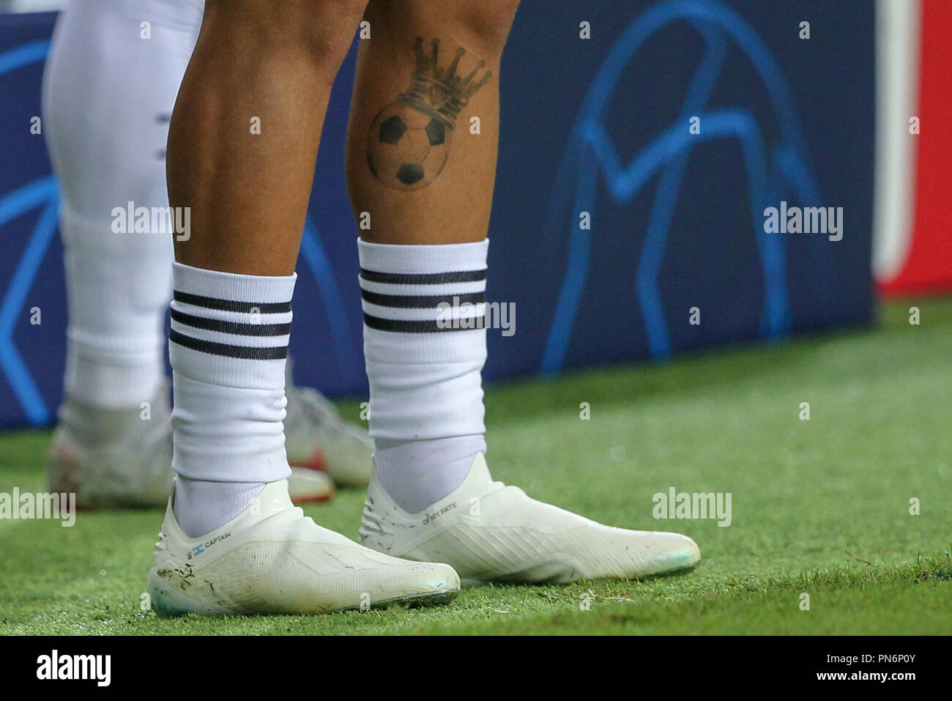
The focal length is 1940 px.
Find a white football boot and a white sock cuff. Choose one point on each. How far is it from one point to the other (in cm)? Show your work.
White football boot: at (517, 538), depth ≈ 162.1 cm
White sock cuff: at (421, 340), depth ≈ 163.1 cm
Gap across the image ≈ 18.4 cm
Depth gap = 163.1 - 162.1 = 1.0 cm
Straight-line distance = √(gap across the image² + depth gap²) = √(18.4² + 1.0²) = 18.4 cm
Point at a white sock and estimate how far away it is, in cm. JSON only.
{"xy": [228, 390], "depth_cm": 151.0}
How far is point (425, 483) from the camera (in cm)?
164.2
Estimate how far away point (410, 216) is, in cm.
163.0
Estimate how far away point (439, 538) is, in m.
1.637
